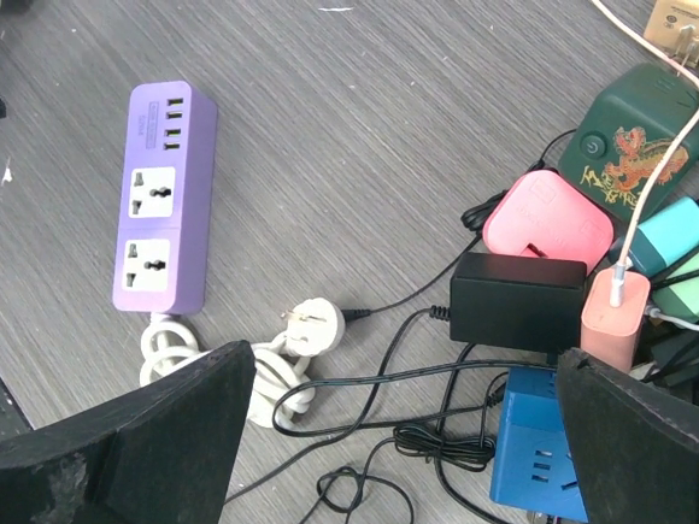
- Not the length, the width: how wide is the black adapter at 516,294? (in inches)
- roughly 2.7 inches
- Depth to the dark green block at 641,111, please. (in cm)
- 24.7 centimetres.
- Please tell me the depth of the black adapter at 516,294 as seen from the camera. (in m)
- It's roughly 0.274 metres from the lens.
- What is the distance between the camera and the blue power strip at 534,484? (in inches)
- The blue power strip at 534,484 sits about 9.9 inches away.
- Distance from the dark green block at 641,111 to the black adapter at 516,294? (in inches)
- Roughly 4.2 inches in a straight line.
